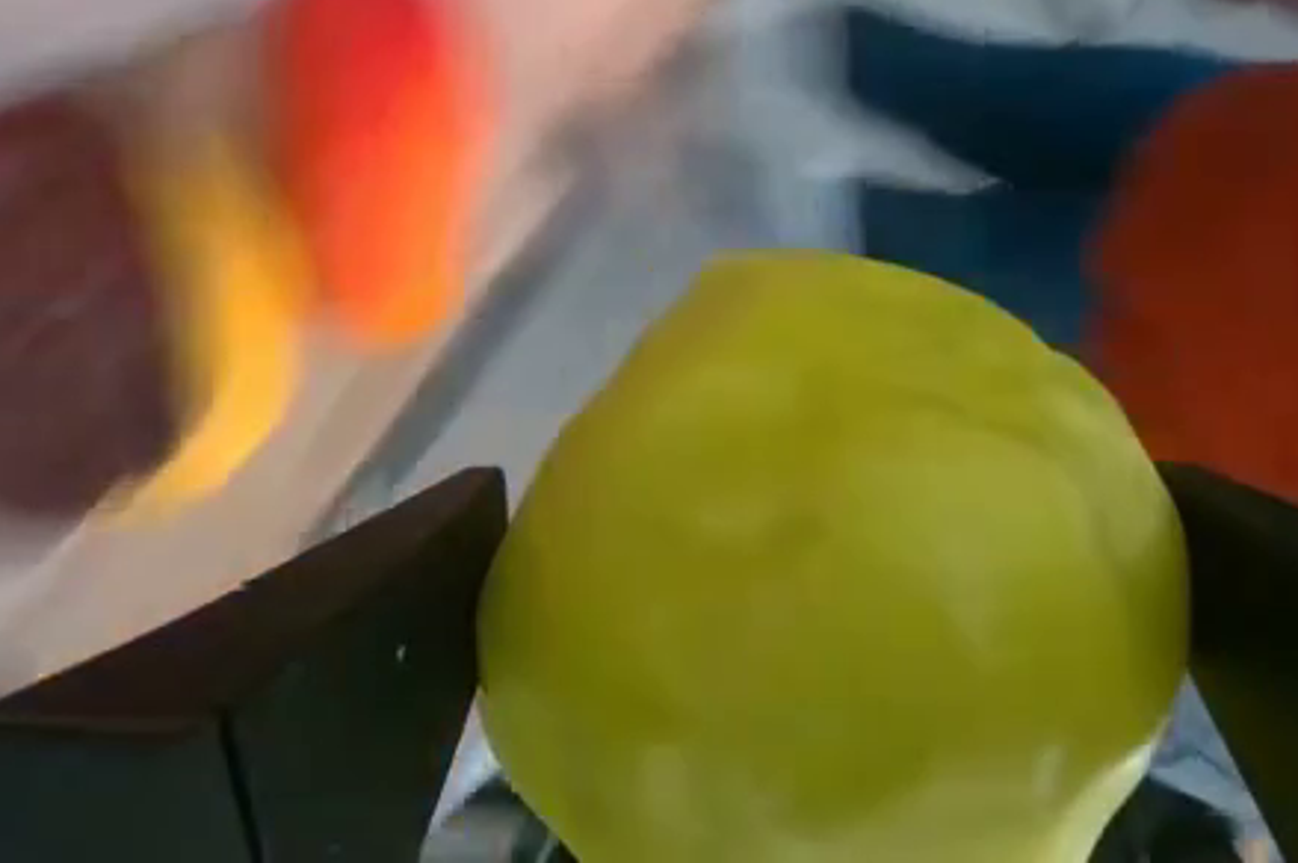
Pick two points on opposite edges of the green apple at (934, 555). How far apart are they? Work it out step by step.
Actual size ≈ 6.5 cm
Endpoints: (495, 555), (1184, 555)
Size in pixels = 1184 − 495 = 689 px
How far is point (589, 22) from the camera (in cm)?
33.4
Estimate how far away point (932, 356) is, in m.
0.091
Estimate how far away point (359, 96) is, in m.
0.246
